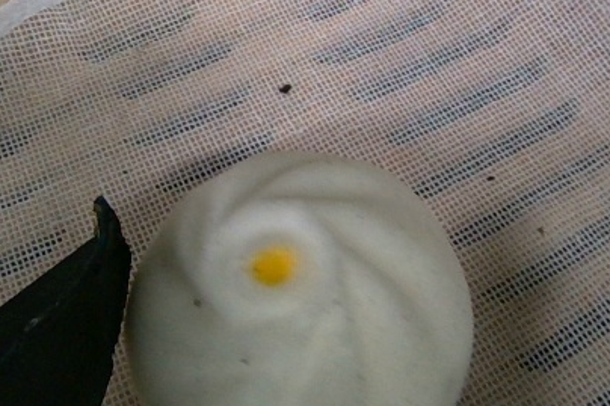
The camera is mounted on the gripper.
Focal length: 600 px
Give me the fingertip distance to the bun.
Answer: 2.3 centimetres
